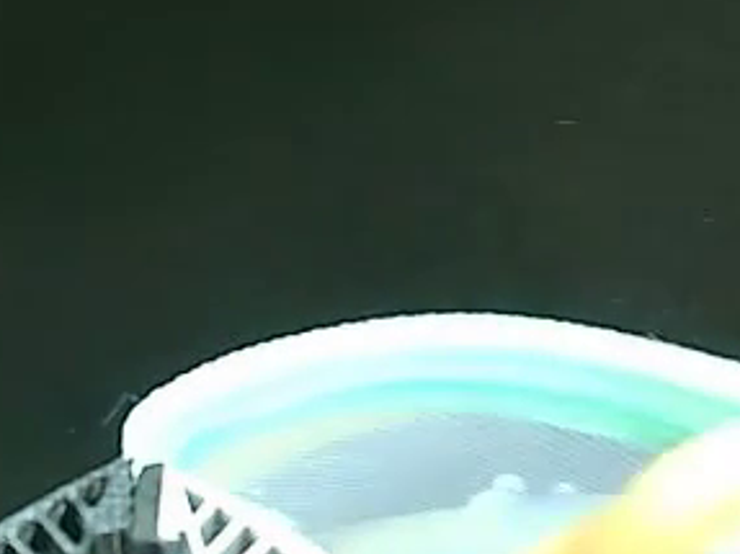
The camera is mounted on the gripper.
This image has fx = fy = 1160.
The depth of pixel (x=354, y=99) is 334mm.
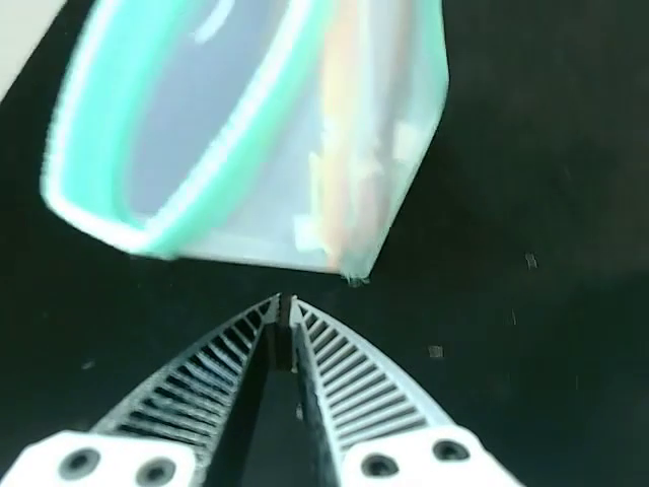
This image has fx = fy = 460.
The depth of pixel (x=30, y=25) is 414mm.
